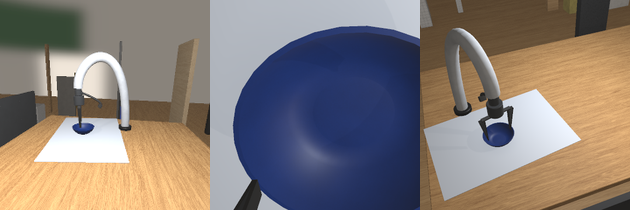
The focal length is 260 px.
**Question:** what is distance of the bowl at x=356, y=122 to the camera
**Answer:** roughly 19 centimeters

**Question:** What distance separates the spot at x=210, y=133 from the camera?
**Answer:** roughly 21 centimeters

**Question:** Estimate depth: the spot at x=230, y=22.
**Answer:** roughly 17 centimeters

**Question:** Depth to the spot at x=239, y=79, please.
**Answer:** roughly 18 centimeters

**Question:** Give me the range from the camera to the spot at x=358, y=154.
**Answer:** roughly 20 centimeters

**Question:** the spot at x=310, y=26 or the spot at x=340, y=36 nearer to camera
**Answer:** the spot at x=340, y=36

